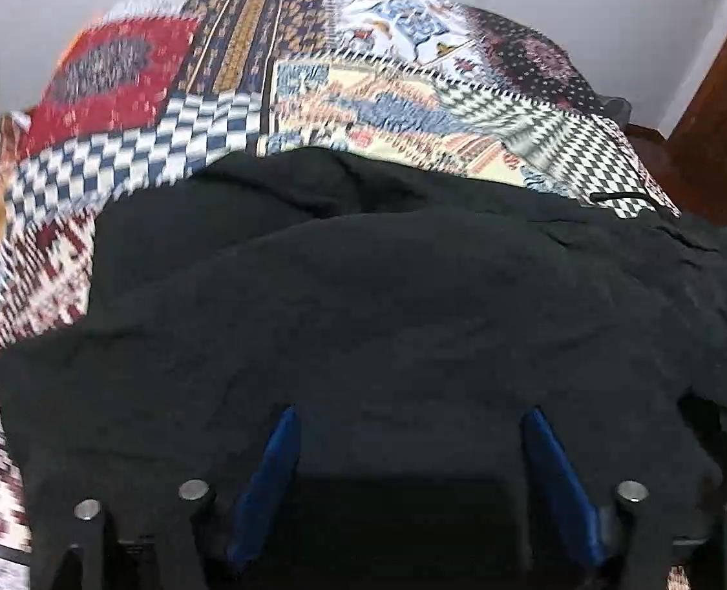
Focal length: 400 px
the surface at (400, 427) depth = 4 inches.
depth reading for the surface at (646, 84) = 52 inches.
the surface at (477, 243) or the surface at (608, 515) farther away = The surface at (477, 243).
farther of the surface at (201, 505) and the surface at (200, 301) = The surface at (200, 301).
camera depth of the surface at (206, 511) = 3 inches.
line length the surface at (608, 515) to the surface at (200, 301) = 5 inches.
